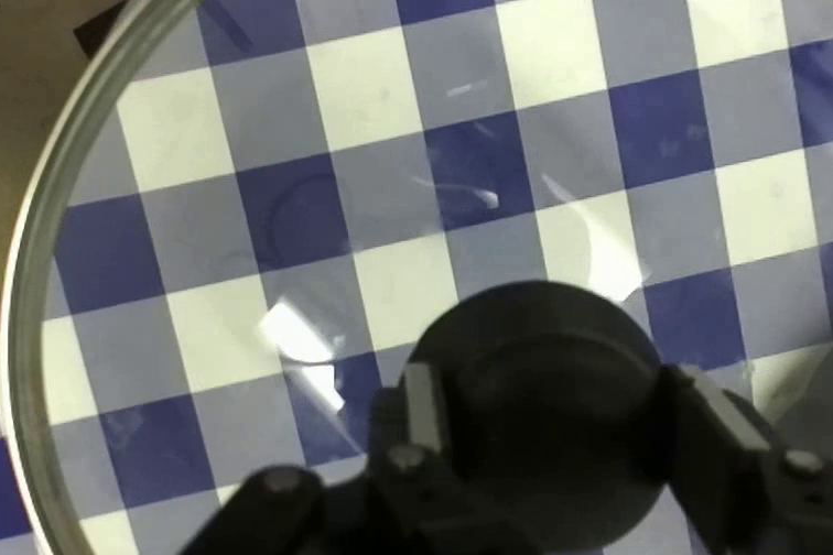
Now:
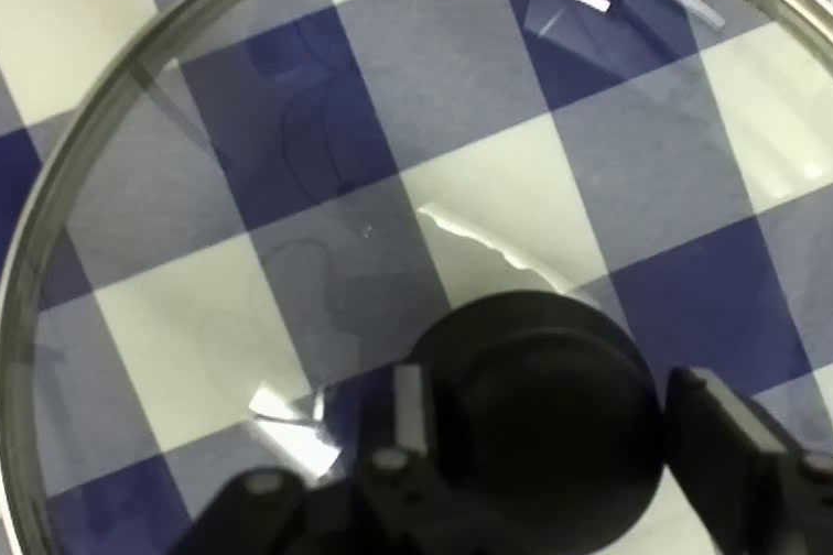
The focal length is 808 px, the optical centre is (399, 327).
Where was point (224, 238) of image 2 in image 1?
[246, 273]
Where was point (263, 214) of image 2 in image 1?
[271, 263]
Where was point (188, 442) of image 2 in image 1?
[214, 382]
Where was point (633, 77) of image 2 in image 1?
[496, 217]
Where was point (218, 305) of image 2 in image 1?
[237, 311]
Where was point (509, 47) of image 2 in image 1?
[427, 189]
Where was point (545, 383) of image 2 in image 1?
moved
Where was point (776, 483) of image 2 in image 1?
on the gripper
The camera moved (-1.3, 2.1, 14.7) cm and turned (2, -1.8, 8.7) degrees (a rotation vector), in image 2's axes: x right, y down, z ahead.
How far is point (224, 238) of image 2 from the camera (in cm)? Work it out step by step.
In image 1: (246, 273)
Lens distortion: small
Corrected for the turn = (246, 273) rotated by (-2, 1.8, -8.7) degrees = (268, 323)
Disparity in y = 323 - 238 = 85 px
Pixels from centre = 323 - 327 = -4 px
Depth = (focal length * move down - pixels from centre * move ahead) / disparity = (808 * 2.1 - (-4) * 14.7) / 85 = (1696.8 - (-58.8)) / 85 = 1755.6 / 85 = 20.7 cm
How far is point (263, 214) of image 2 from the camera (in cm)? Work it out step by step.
In image 1: (271, 263)
Lens distortion: small
Corrected for the turn = (271, 263) rotated by (-2, 1.8, -8.7) degrees = (291, 309)
Disparity in y = 309 - 214 = 95 px
Pixels from centre = 309 - 327 = -18 px
Depth = (focal length * move down - pixels from centre * move ahead) / disparity = (808 * 2.1 - (-18) * 14.7) / 95 = (1696.8 - (-264.6)) / 95 = 1961.4 / 95 = 20.6 cm
